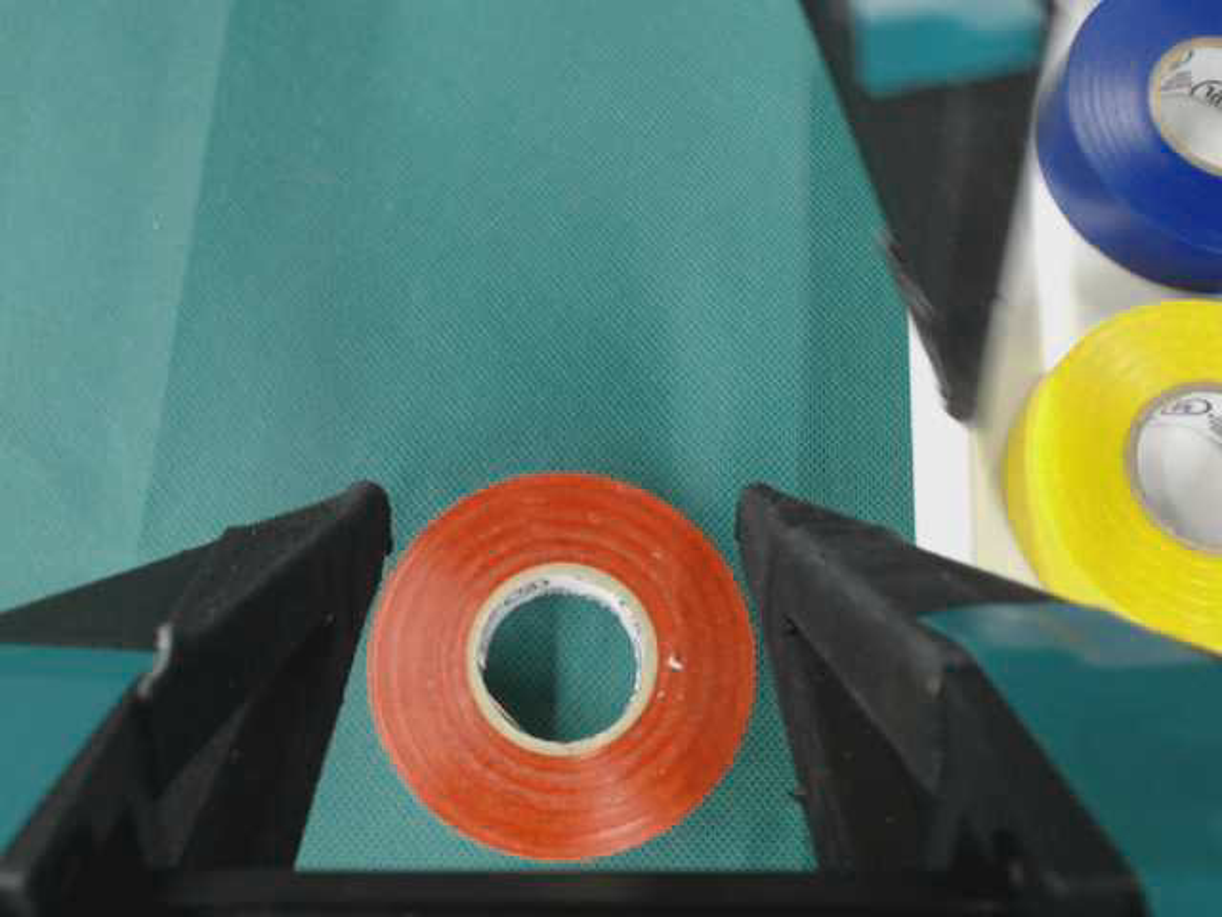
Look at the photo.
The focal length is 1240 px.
How wide is the red roll, so I know how far to open the claw?
A. 128 mm
B. 73 mm
C. 42 mm
D. 24 mm
Answer: B
how far away is the red roll @ column 600, row 539 from the blue tape @ column 1138, row 201
A. 139 mm
B. 96 mm
Answer: A
What distance separates the yellow tape @ column 1093, row 543 from the camera?
A. 244 mm
B. 151 mm
C. 395 mm
D. 93 mm
Answer: A
